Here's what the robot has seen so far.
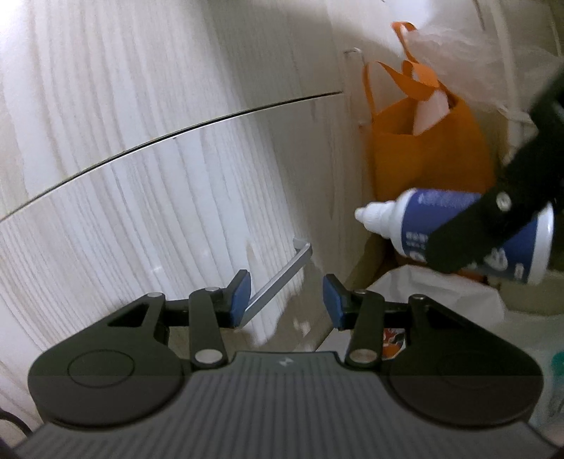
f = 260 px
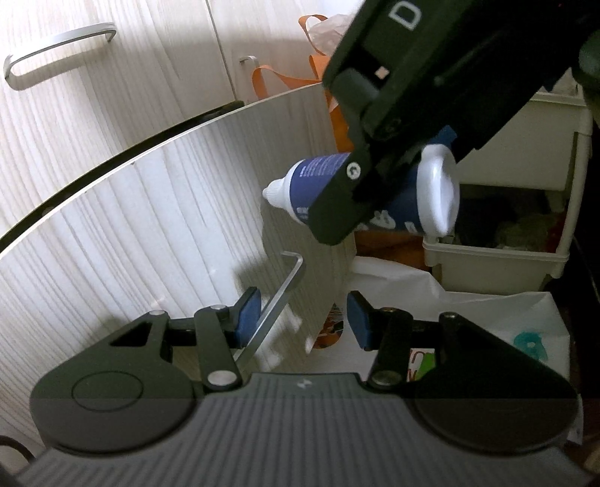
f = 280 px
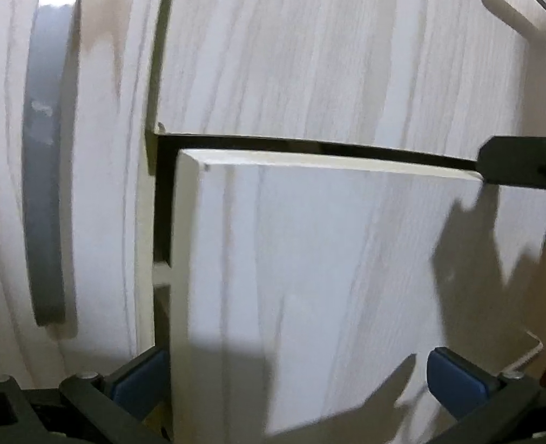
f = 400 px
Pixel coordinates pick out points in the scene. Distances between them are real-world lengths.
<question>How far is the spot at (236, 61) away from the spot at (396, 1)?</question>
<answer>82 mm.</answer>
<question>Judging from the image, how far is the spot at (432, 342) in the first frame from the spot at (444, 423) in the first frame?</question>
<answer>31 mm.</answer>
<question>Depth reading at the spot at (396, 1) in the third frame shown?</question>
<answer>158 mm.</answer>
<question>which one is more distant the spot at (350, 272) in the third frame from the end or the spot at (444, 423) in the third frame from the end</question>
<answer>The spot at (350, 272) in the third frame from the end.</answer>
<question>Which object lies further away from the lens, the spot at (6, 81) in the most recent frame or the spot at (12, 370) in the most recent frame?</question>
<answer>The spot at (12, 370) in the most recent frame.</answer>
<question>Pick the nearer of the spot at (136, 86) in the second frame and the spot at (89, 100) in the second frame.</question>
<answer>The spot at (89, 100) in the second frame.</answer>
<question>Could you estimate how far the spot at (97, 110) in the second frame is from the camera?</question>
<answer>223 mm.</answer>
